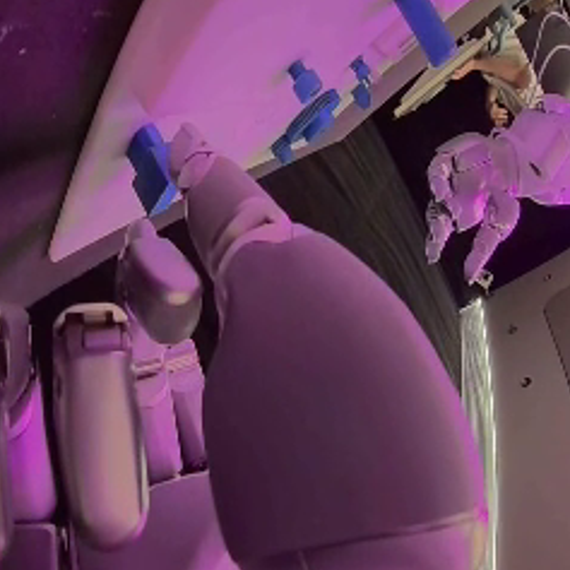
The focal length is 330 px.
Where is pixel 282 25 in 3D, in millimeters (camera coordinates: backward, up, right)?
(-102, 74, 1)

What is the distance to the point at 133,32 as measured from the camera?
78 mm

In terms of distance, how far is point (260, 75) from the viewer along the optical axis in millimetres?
135

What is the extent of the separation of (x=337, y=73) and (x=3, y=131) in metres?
0.227

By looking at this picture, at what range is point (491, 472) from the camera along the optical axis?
157.8 centimetres

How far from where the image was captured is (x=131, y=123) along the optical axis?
0.109 meters

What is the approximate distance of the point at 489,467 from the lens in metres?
1.612

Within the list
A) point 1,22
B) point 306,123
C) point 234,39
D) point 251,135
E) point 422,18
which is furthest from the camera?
point 306,123

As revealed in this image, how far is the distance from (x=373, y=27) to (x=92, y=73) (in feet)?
0.522

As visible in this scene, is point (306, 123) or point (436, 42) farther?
point (306, 123)

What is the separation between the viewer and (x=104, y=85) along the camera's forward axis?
9.0 cm

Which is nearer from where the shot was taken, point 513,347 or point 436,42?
point 436,42

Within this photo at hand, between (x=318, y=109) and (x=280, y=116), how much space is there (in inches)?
2.48

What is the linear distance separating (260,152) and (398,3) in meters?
0.188

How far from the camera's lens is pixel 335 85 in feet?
0.873

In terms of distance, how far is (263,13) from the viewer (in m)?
0.089

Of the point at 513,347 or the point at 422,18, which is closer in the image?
the point at 422,18

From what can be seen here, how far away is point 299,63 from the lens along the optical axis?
14.4 centimetres

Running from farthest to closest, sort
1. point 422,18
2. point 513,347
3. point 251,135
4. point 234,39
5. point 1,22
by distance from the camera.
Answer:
point 513,347 > point 251,135 > point 422,18 > point 234,39 > point 1,22

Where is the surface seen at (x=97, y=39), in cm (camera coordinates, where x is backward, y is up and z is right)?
(-7.2, 5.7, -5.2)

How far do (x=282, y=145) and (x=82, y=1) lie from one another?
25.2 centimetres

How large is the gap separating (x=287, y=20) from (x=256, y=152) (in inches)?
7.52

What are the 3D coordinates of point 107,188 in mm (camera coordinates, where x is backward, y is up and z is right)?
(-141, 39, -87)
